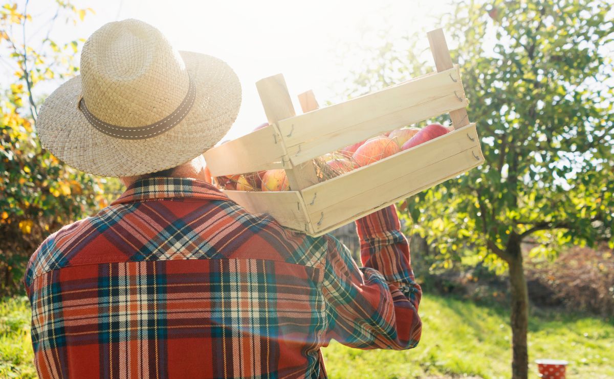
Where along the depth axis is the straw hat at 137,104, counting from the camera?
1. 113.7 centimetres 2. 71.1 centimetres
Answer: 1
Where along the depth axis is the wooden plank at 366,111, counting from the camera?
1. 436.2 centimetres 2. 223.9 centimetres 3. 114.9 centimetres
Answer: 3
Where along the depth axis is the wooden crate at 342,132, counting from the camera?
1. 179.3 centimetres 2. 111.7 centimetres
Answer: 2
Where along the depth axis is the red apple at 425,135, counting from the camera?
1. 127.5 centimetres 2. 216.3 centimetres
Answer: 1
